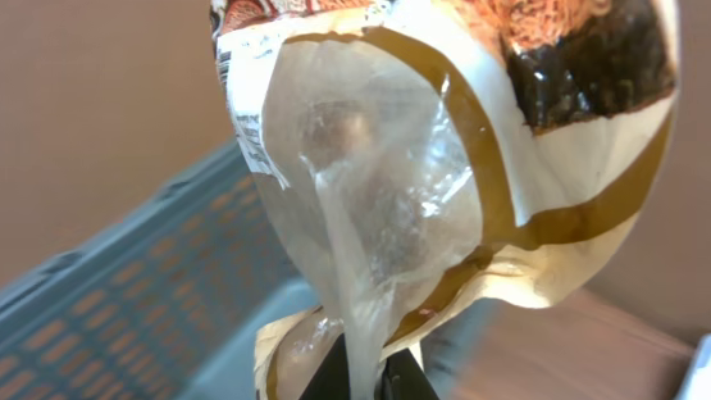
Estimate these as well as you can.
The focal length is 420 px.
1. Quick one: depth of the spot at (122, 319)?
15.6 inches
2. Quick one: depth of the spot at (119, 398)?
16.8 inches
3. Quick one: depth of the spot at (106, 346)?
15.4 inches
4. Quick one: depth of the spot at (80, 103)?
18.6 inches
